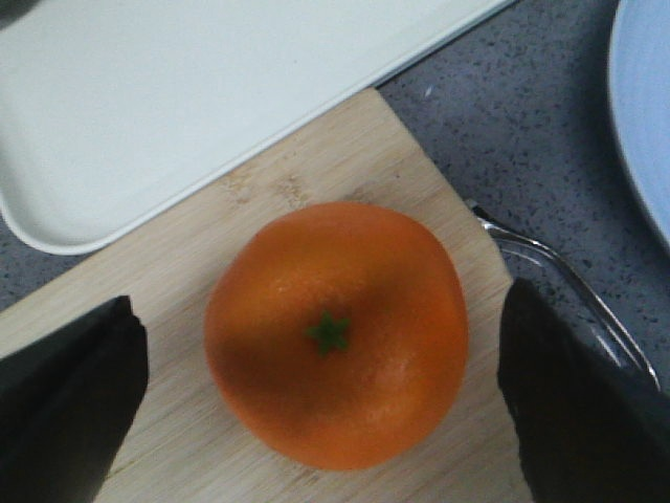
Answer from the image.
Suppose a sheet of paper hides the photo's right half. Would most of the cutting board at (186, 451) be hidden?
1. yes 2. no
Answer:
2
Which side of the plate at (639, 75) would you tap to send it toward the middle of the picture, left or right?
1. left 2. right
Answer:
2
